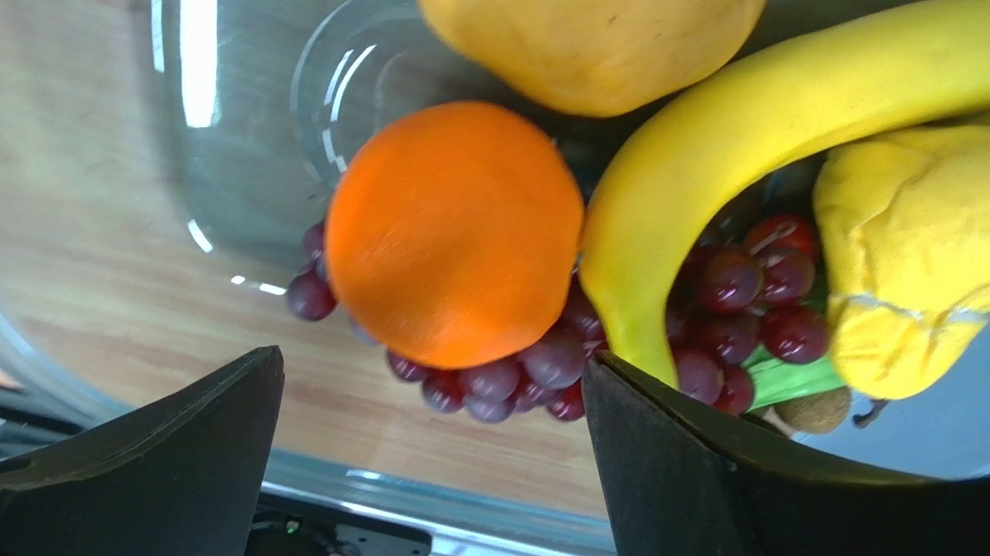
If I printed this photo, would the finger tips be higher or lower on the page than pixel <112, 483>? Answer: higher
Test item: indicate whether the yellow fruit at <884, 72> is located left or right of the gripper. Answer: right
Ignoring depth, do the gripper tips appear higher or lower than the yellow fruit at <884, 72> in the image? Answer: lower
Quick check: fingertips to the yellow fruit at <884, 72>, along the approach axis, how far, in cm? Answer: 6.0 centimeters
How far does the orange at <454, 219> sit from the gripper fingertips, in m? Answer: 0.038 meters
